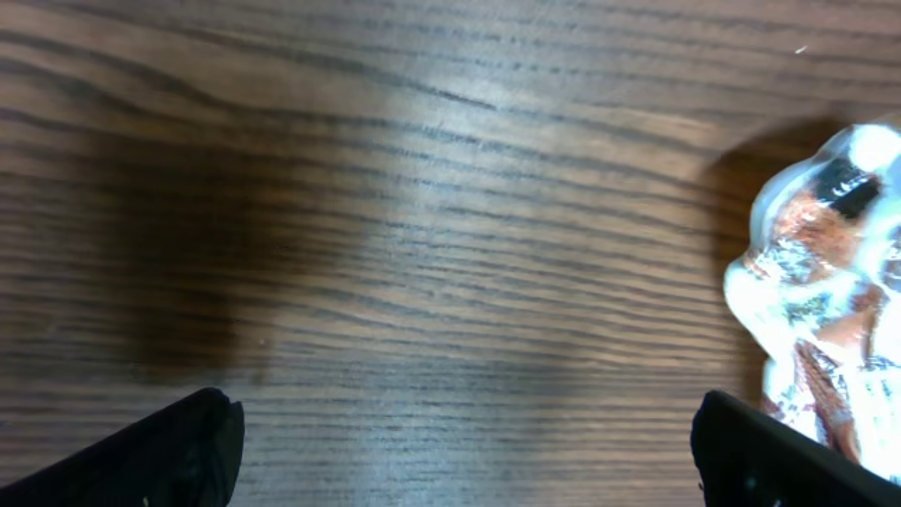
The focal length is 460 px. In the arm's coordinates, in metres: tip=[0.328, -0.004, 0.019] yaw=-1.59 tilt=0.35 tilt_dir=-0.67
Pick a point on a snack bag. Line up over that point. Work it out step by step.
Snack bag: at (814, 276)
Where the gripper would land: (424, 361)
Error right in the picture ≈ 0.105 m
Error up in the picture ≈ 0.024 m
Picture right, in the arm's axes = (cos(yaw), sin(yaw)) = (cos(-1.59), sin(-1.59)) = (-0.019, -1.000)
Picture up, in the arm's axes = (-sin(yaw), cos(yaw)) = (1.000, -0.019)
Move = error right × picture right + error up × picture up = 0.105 × (-0.019, -1.000) + 0.024 × (1.000, -0.019) = (0.022, -0.105) m
New position = tip + move = (0.328, -0.004) + (0.022, -0.105) = (0.350, -0.109) m
Distance to move = √(0.022² + (-0.105)²) = 0.107 m
Lined up already (within 0.02 m)? 0.107 ≥ 0.02, so no
